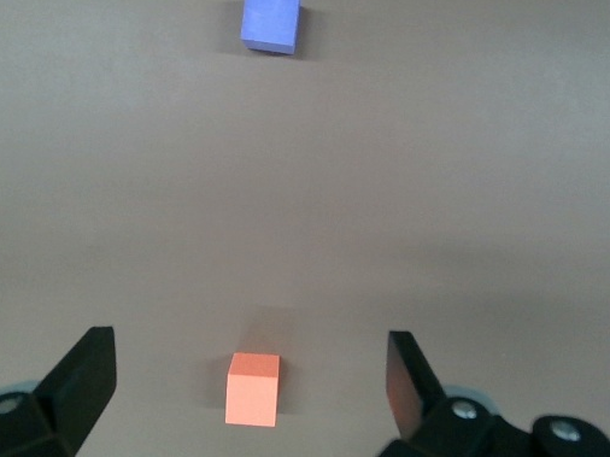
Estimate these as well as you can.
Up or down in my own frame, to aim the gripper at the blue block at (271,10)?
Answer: Up
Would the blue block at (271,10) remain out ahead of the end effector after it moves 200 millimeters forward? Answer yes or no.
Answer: Yes
